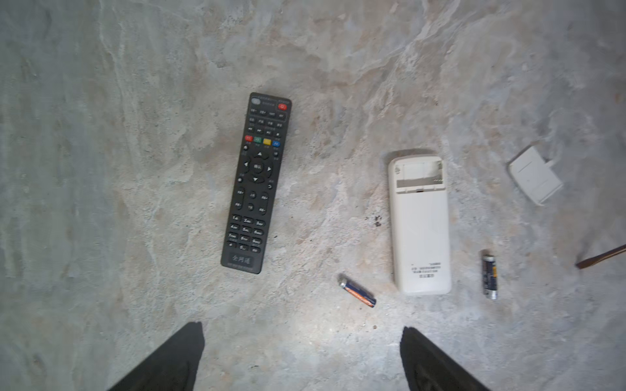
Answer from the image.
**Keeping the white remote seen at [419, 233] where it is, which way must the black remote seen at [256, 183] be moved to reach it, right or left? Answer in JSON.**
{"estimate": "right"}

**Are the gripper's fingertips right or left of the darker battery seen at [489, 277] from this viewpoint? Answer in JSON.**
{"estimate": "left"}

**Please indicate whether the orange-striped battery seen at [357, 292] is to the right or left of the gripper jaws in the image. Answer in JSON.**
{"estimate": "right"}

